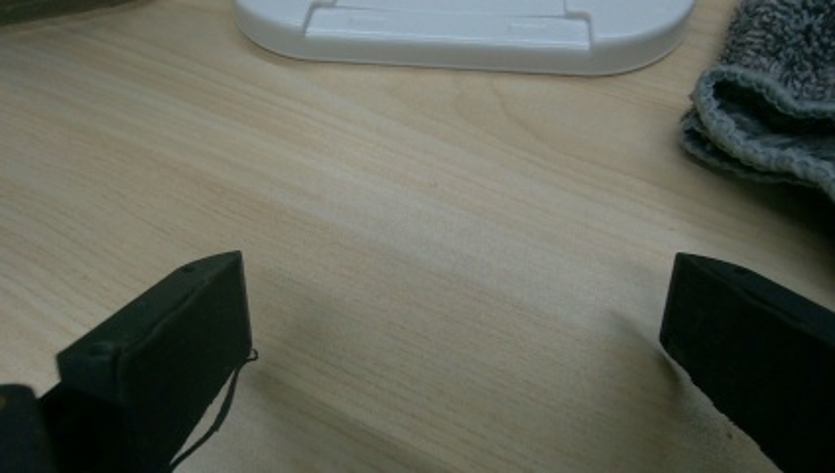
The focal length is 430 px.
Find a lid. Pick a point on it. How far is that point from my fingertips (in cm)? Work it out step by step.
Where the fingertips would meet: pixel (450, 269), depth ≈ 11.2 cm
Lid: pixel (461, 30), depth ≈ 13.9 cm
Ahead = object depth − fingertip depth = 13.9 − 11.2 = 2.7 cm
Right of the fingertips ≈ 0.6 cm
Down from the fingertips ≈ -7.6 cm
Straight-line distance = √(ahead² + right² + down²) = √(2.7² + 0.6² + (-7.6)²) = 8.1 cm
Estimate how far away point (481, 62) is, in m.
0.14
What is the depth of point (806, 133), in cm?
9.9
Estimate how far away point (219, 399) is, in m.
0.10
